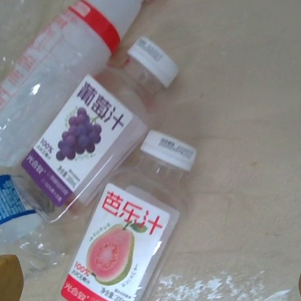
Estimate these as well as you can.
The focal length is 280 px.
### Relative to the hand, does the grape-label bottle at (86, 136) fall on the left or right?
left

### the guava-label bottle at (125, 263) less than 15 centimetres from the end effector fingertips
yep

### I'd like the distance from the camera to the grape-label bottle at (86, 136). A rough figure will do. Spell it out.
twenty-one centimetres

